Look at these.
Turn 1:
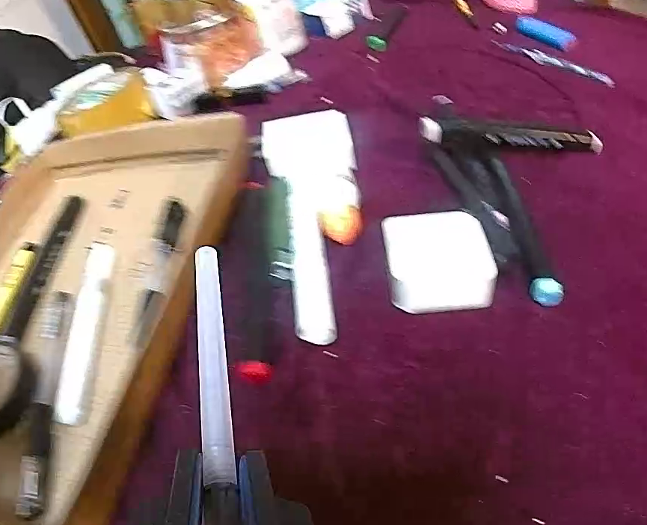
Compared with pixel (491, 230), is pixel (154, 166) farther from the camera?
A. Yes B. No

A.

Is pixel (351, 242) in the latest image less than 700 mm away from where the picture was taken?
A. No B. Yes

B.

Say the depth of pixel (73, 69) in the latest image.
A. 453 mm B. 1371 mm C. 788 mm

B.

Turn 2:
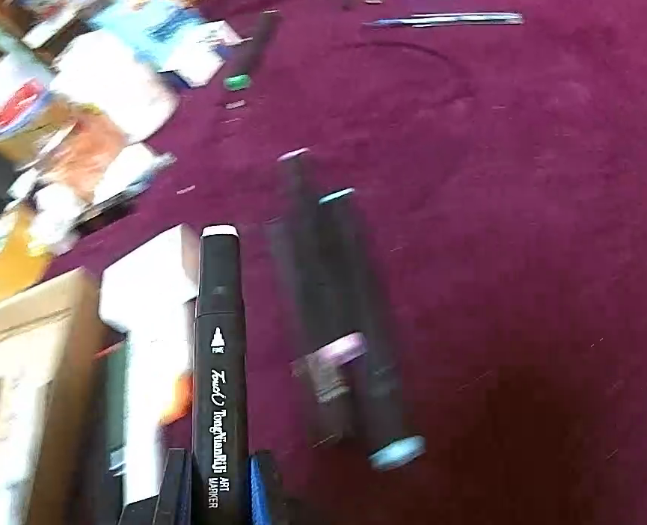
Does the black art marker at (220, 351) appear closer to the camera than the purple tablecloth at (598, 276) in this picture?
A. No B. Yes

B.

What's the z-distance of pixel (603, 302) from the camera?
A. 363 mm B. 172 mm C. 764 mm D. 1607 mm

B.

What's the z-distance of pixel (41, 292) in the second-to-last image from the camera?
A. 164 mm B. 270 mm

B.

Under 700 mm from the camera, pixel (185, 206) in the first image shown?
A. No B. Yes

B.

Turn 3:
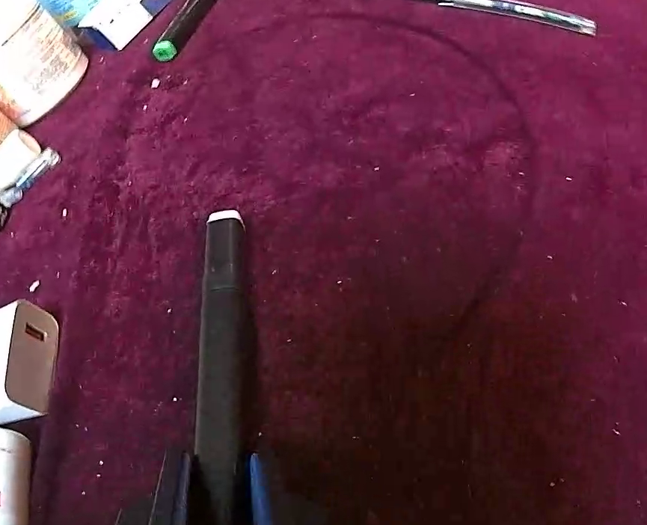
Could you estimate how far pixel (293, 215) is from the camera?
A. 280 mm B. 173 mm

B.

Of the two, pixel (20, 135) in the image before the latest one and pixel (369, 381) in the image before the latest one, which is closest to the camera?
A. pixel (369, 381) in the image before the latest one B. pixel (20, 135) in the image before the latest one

A.

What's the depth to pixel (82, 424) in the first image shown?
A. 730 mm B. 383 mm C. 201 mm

C.

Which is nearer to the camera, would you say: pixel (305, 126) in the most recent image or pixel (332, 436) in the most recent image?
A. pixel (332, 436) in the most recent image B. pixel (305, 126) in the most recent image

A.

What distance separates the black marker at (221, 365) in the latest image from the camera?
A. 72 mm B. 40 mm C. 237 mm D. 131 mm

D.

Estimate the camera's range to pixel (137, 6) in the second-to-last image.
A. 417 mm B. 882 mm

A.

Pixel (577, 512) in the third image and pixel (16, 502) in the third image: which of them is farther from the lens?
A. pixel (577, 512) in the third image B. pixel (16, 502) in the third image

B.

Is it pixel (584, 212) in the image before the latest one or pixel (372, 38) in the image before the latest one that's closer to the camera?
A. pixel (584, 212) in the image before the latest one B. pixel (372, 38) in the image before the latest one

A.

